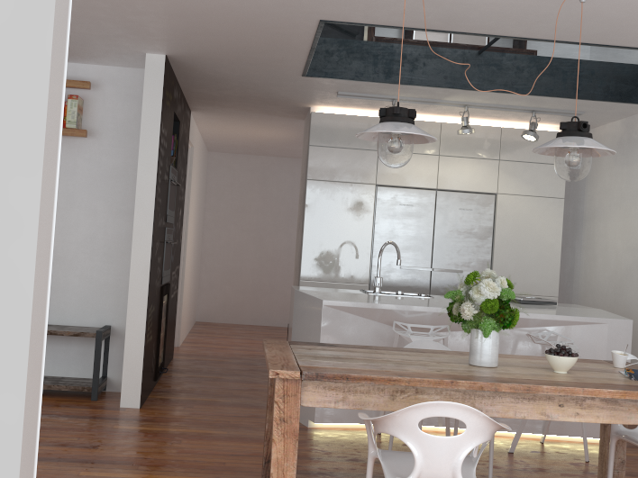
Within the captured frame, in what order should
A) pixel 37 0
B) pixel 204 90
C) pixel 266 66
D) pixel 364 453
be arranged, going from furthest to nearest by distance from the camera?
pixel 204 90 > pixel 266 66 > pixel 364 453 > pixel 37 0

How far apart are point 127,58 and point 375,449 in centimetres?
374

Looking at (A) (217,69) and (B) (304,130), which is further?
(B) (304,130)

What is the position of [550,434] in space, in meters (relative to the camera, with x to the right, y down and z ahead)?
(1.57, 1.33, 5.48)

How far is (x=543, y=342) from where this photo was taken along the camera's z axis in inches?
209

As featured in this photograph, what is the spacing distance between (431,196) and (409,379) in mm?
4346

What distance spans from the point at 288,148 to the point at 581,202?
13.9ft

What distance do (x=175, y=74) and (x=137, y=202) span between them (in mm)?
1249

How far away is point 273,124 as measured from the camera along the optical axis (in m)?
8.62

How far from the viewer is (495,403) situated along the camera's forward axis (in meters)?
3.24

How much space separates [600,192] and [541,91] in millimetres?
1569

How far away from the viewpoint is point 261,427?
532cm

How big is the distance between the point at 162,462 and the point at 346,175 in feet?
11.9

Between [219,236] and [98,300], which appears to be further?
[219,236]

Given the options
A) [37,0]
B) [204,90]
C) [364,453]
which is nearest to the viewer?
[37,0]

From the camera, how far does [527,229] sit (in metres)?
7.41

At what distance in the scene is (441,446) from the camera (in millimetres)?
2882

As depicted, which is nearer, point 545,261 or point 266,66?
point 266,66

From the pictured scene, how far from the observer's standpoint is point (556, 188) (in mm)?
7439

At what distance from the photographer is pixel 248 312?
1177 cm

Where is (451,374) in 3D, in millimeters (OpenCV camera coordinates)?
(548, 561, 3341)

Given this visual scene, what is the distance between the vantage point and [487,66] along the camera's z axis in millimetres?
6134

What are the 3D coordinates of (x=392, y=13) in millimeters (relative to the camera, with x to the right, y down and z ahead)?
(396, -1216, 4310)
